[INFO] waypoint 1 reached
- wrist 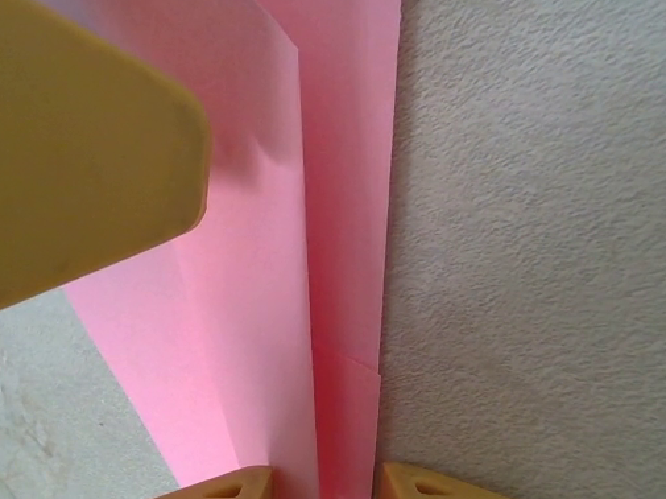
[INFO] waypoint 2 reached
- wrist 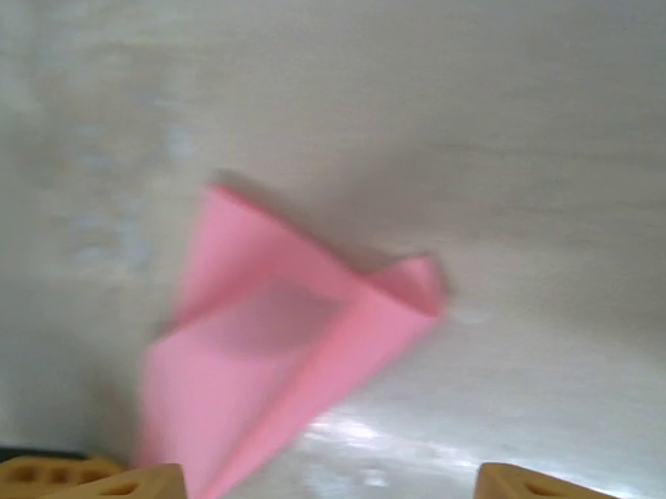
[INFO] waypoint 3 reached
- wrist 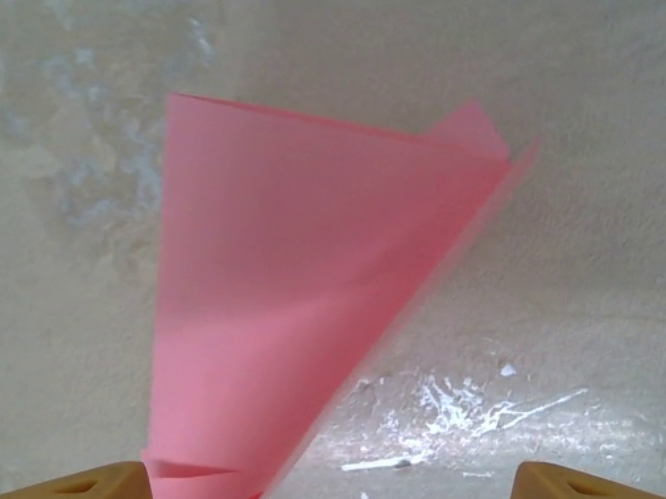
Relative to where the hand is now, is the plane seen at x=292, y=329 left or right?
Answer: left
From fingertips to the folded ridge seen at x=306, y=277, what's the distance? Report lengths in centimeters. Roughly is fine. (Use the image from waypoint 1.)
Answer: 4
